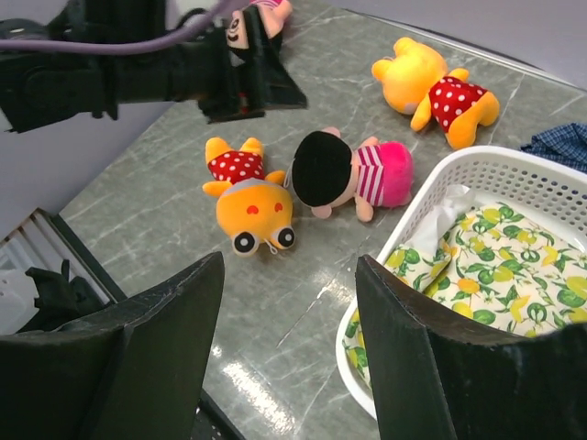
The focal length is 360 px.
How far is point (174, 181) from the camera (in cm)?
66.0
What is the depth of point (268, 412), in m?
0.46
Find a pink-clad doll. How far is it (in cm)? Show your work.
Location: (331, 174)
Edge pixels: (290, 168), (412, 182)
Size in the image = √((412 - 290)² + (182 - 168)²) = 123 px
Actual size ≈ 17.4 cm
Depth = focal length · actual size / size in the image = 360 · 17.4 / 123 = 50.9 cm
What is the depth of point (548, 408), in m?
0.04
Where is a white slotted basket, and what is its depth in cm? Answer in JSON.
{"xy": [547, 192], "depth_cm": 44.5}
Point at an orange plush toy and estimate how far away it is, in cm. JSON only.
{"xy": [253, 206], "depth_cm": 50.1}
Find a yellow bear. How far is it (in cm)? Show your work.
Location: (420, 89)
Edge pixels: (393, 58), (475, 132)
Size in the image = √((475 - 393)² + (132 - 58)²) = 110 px
Actual size ≈ 17.3 cm
Depth = focal length · actual size / size in the image = 360 · 17.3 / 110 = 56.6 cm
